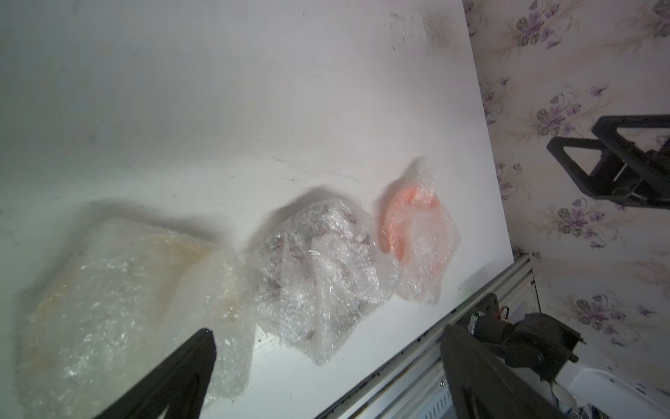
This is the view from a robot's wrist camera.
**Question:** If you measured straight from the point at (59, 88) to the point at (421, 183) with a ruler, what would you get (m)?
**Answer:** 0.469

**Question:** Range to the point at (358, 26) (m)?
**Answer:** 0.396

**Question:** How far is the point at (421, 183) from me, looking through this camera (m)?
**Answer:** 0.431

